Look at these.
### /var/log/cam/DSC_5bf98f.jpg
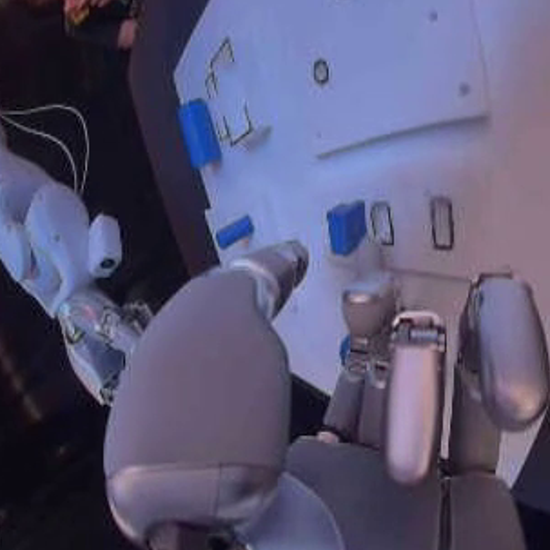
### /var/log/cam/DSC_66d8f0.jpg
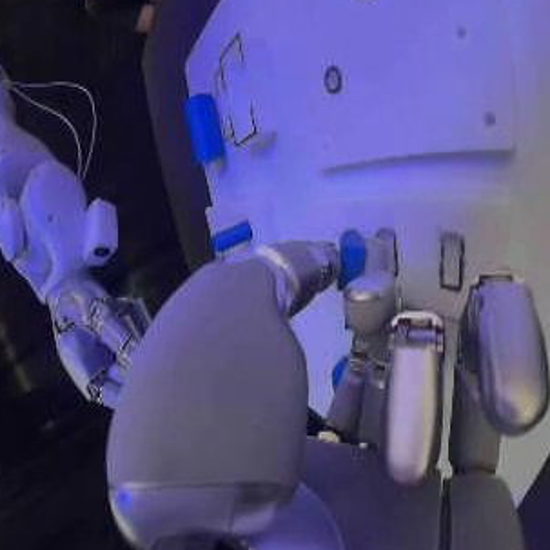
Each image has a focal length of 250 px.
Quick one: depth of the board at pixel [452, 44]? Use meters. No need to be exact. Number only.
0.07
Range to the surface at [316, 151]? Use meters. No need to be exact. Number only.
0.14
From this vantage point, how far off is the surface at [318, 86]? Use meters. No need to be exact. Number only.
0.12
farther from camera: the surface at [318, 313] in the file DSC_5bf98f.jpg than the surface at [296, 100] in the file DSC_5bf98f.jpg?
Yes
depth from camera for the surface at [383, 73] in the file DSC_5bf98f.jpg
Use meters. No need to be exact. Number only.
0.10
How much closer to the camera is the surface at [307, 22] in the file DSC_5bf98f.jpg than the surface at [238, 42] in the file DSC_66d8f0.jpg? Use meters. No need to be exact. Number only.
0.05
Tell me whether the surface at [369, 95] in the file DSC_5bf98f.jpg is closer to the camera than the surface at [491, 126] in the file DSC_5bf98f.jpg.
No
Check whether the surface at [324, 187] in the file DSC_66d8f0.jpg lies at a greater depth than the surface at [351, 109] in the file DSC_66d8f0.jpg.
Yes
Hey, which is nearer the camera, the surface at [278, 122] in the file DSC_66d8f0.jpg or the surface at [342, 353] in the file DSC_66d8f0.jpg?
surface at [278, 122] in the file DSC_66d8f0.jpg
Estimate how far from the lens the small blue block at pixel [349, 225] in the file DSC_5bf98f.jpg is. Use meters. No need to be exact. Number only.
0.13
